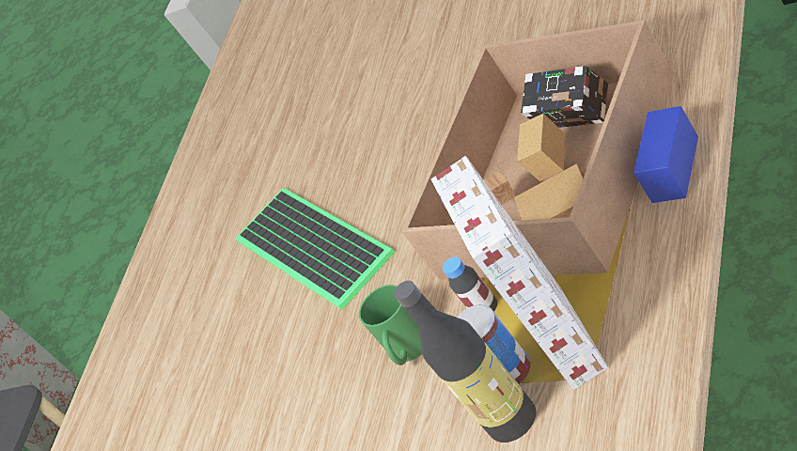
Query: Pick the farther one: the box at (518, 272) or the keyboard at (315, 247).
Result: the keyboard
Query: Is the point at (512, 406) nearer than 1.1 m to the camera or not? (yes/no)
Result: no
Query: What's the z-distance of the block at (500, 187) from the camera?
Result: 2.19 m
